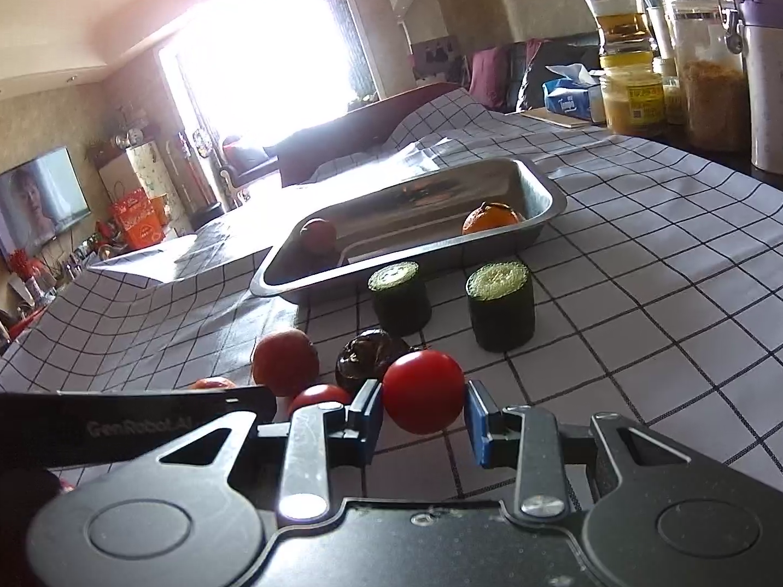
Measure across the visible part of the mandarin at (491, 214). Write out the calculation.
Actual size ≈ 3.6 cm
Opposite edges: (465, 220), (513, 210)
Size in the image = sqrt((513 - 465)^2 + (220 - 210)^2) = 49 px
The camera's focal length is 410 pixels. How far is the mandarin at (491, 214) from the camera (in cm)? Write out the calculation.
Depth = focal length * actual size / size in the image = 410 * 3.6 / 49 = 30.1 cm
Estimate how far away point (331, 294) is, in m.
0.298
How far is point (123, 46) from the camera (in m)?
2.606
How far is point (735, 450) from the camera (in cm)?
11.7
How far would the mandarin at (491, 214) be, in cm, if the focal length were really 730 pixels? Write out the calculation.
Depth = focal length * actual size / size in the image = 730 * 3.6 / 49 = 53.6 cm
